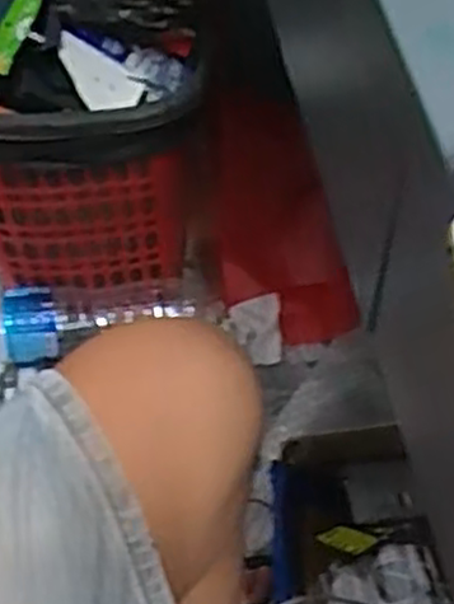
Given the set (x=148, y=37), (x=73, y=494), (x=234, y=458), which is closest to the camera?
(x=73, y=494)

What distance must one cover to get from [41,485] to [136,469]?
0.213 ft

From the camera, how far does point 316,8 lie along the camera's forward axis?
2.715 feet

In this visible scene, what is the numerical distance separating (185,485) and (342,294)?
0.564m

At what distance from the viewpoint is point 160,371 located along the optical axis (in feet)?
1.515

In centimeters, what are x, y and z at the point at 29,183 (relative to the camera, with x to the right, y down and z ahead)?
(-19.7, -11.6, 92.4)

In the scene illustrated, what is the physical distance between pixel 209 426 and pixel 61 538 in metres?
0.101

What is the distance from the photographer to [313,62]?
86.7 cm

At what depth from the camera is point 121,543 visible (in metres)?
0.430

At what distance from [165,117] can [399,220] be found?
26.7cm

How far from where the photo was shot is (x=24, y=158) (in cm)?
88.5

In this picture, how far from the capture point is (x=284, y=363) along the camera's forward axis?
0.978m

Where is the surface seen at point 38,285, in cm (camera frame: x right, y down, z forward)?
(-22.1, -1.7, 107.3)

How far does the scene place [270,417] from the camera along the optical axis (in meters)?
0.926

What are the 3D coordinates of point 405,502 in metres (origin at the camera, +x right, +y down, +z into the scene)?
(0.155, 0.175, 0.762)

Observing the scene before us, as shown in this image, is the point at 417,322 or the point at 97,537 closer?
the point at 97,537

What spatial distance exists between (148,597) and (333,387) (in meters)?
0.487

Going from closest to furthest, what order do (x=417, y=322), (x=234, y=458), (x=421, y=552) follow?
(x=234, y=458) < (x=421, y=552) < (x=417, y=322)

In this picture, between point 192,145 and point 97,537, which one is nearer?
point 97,537

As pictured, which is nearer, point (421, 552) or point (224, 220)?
point (421, 552)

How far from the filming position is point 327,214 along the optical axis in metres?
0.964

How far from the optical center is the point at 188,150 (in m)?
0.915
